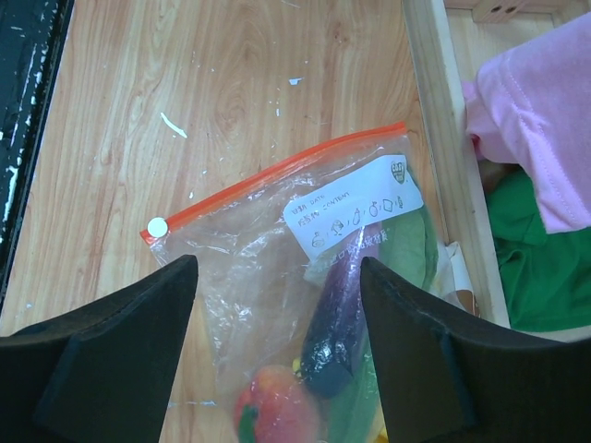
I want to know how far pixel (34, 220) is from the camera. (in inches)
Somewhere near 12.3 in.
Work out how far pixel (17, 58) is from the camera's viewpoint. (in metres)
About 0.328 m from the camera.
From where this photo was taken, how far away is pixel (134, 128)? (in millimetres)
It's roughly 342 mm from the lens.
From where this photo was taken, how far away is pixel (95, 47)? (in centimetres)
Pixel (95, 47) sits about 34.5 cm away.
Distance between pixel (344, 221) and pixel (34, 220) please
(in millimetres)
About 269 mm apart.
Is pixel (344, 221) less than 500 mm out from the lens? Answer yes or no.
Yes
